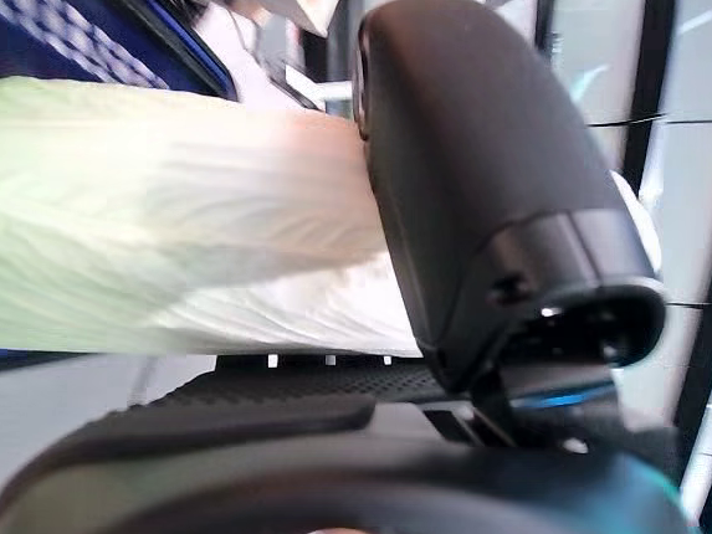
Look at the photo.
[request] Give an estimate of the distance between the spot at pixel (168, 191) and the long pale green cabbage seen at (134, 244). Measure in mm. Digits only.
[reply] 15
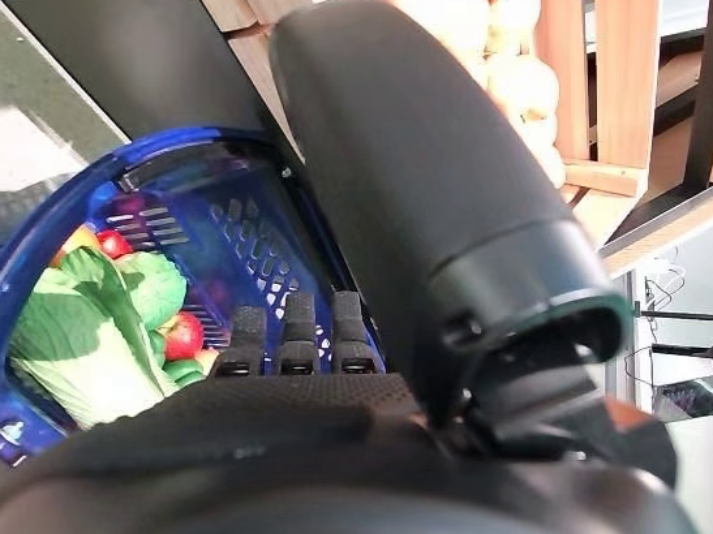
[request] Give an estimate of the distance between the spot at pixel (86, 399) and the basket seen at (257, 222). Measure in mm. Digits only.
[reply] 212
